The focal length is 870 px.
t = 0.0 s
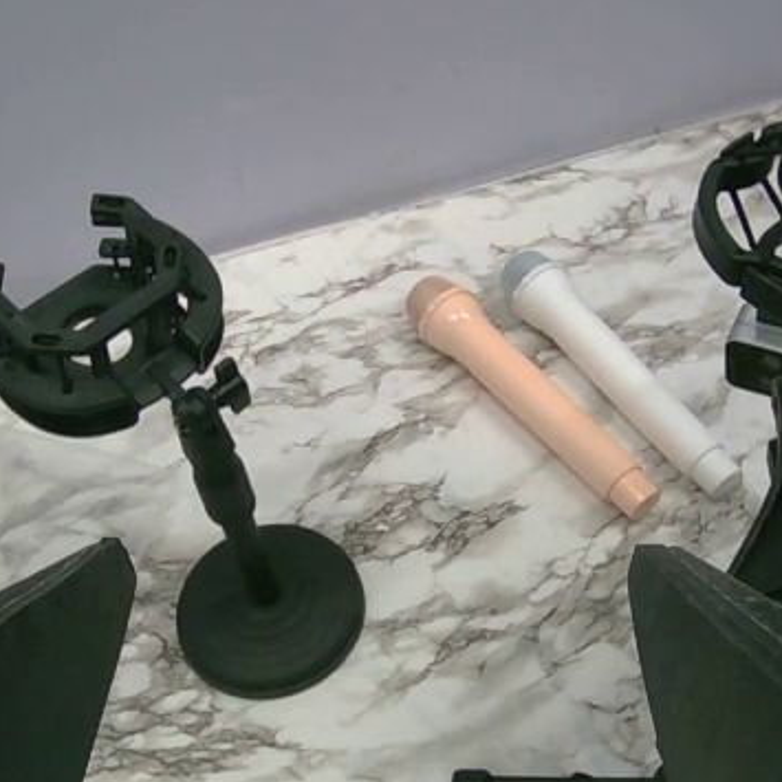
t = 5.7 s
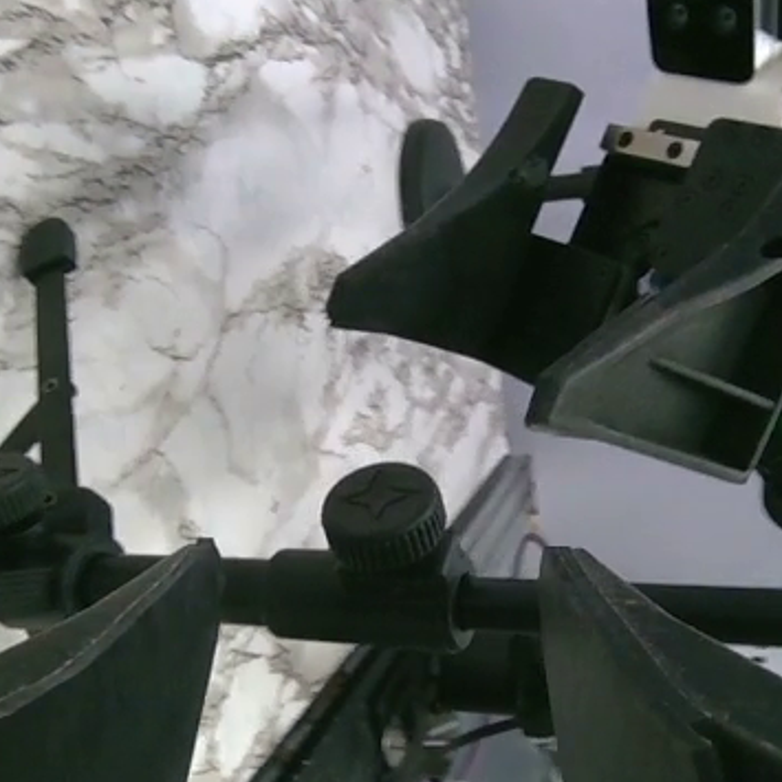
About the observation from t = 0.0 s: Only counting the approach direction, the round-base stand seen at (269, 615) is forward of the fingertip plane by 16 centimetres.
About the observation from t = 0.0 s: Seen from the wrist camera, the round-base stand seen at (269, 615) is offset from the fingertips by 8 centimetres to the left.
